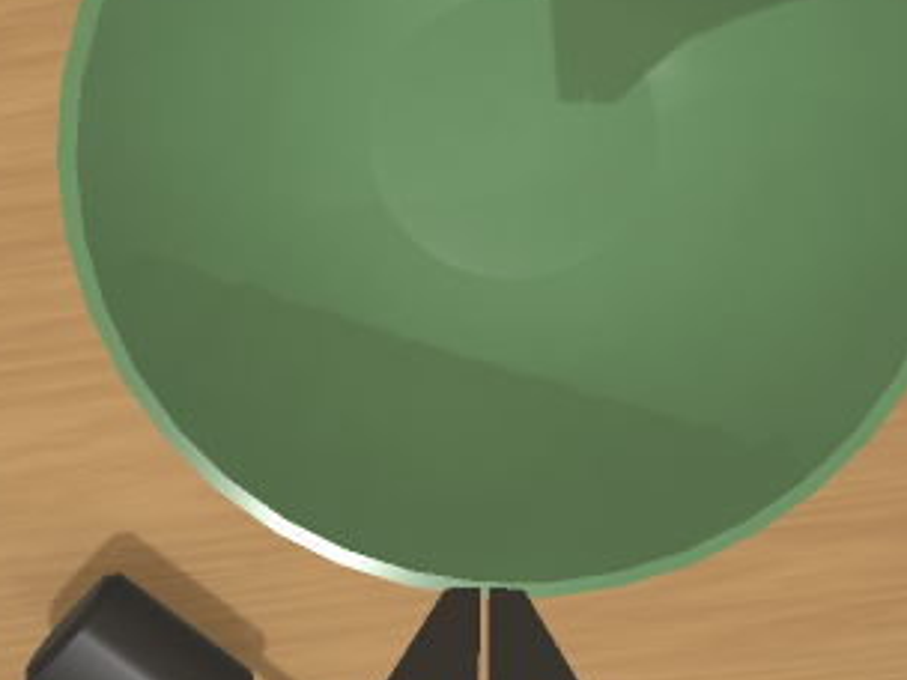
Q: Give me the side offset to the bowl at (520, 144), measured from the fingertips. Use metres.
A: 0.006 to the right
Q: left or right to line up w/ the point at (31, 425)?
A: left
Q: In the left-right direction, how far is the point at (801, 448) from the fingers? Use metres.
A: 0.055 to the right
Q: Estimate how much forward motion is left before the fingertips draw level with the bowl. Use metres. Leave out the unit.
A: 0.092
